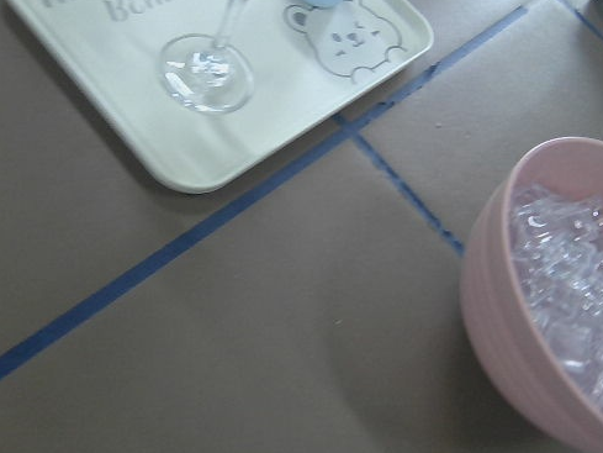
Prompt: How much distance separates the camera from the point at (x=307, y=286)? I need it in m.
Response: ~0.36 metres

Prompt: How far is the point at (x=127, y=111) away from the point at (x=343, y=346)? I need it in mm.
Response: ~204 millimetres

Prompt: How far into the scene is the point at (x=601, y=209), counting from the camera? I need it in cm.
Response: ~42 centimetres

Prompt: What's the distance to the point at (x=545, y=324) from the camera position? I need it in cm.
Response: ~33 centimetres

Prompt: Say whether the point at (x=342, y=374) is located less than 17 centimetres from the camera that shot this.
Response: no

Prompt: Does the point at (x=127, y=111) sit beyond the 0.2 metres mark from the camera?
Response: yes

